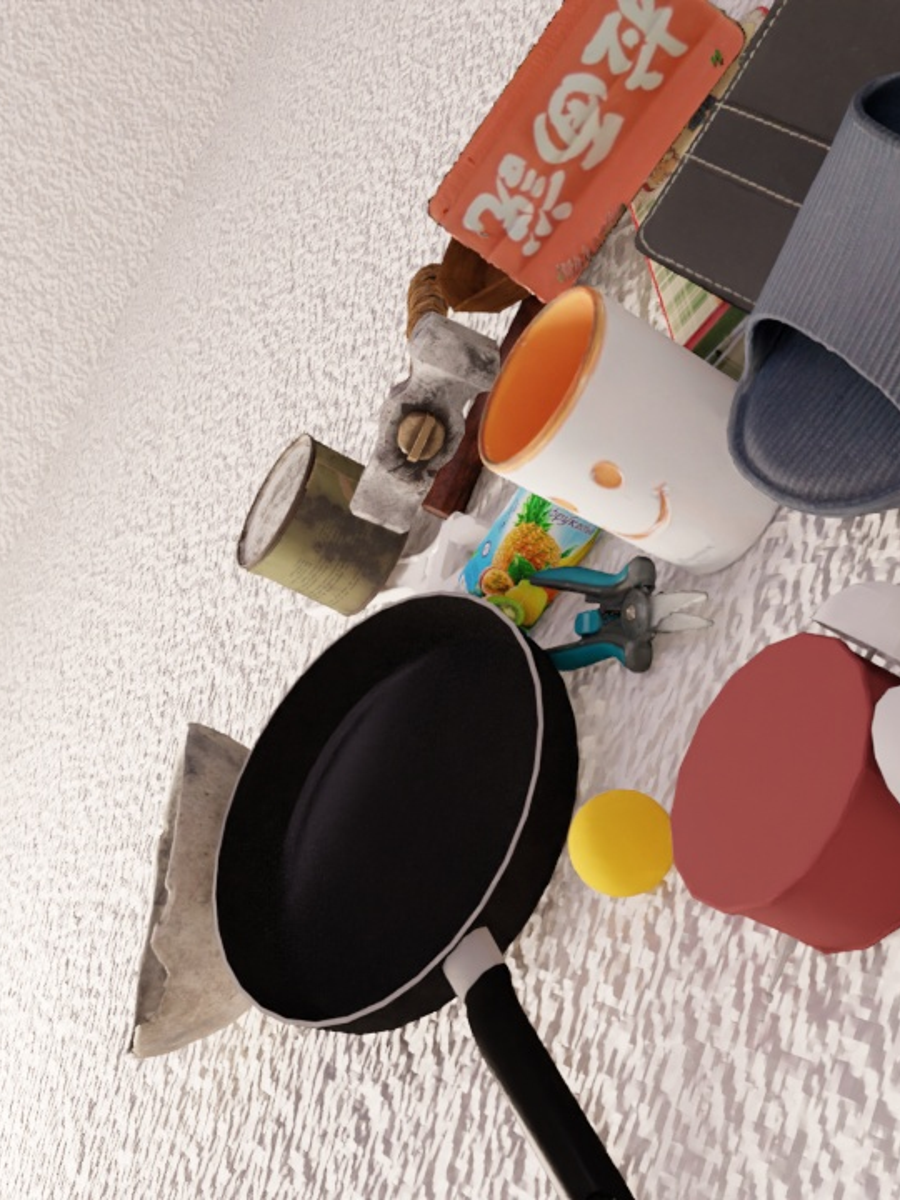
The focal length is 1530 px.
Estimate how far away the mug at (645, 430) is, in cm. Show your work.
Opposite edges: (504, 362), (777, 509)
Real span ≈ 12.8 cm
Span in the image = √((777 - 504)² + (509 - 362)²) = 310 px
Distance = focal length × real span / span in the image = 1530 × 12.8 / 310 = 63.2 cm
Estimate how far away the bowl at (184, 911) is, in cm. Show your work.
Opposite edges: (210, 727), (170, 1053)
Real span ≈ 17.8 cm
Span in the image = √((210 - 170)² + (1053 - 727)²) = 328 px
Distance = focal length × real span / span in the image = 1530 × 17.8 / 328 = 83.0 cm
